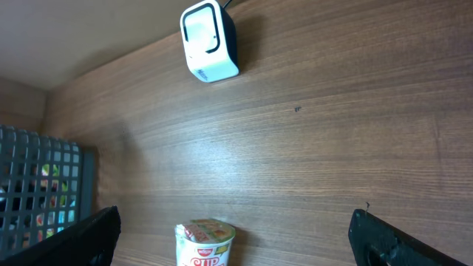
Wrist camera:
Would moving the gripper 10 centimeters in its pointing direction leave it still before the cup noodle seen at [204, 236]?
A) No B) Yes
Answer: B) Yes
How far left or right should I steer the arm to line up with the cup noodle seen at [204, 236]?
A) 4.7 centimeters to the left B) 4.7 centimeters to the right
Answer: A) 4.7 centimeters to the left
